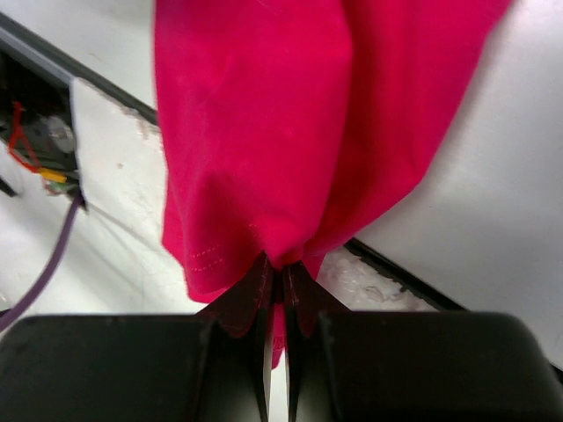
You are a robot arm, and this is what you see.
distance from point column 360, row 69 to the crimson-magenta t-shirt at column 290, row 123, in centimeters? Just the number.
2.9
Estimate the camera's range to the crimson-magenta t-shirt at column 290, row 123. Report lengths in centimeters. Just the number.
11.8
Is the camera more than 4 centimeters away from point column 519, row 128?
yes
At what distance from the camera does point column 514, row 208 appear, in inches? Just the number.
4.6
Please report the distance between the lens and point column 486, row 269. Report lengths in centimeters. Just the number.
12.9
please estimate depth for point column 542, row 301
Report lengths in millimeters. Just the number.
122
